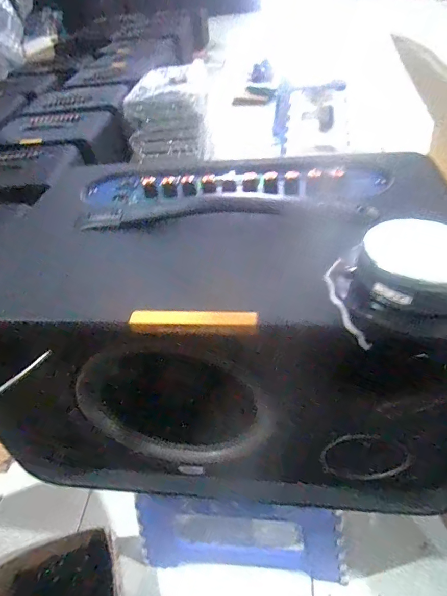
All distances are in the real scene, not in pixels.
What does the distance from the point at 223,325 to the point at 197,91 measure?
1501mm

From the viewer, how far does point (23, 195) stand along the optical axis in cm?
122.9

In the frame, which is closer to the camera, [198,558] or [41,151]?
[198,558]

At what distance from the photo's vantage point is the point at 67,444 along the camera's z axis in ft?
1.35

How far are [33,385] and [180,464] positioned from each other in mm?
166

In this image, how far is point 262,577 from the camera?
654 mm

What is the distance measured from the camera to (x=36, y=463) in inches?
16.01

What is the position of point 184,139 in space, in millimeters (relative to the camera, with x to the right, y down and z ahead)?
(-143, -583, 1470)

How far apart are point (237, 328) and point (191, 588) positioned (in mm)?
624

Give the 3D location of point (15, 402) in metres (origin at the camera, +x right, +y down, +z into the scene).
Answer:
(-0.198, 0.100, 0.381)

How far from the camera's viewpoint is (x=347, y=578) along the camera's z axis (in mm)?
616

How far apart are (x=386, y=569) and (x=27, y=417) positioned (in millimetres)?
587

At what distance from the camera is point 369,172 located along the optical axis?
1.280 ft

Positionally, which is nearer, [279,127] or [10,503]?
[10,503]

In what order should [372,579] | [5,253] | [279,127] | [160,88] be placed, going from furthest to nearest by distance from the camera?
[279,127], [160,88], [5,253], [372,579]

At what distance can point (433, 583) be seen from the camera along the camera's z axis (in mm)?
593

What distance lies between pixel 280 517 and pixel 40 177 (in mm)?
1237

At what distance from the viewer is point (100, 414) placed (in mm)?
403

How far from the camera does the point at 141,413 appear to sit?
1.330ft

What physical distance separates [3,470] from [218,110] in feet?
6.15

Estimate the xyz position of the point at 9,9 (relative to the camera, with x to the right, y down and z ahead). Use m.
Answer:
(-1.091, -1.471, 2.046)

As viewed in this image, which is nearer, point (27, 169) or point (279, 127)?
point (27, 169)

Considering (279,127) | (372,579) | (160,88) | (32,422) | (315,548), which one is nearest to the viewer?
(32,422)
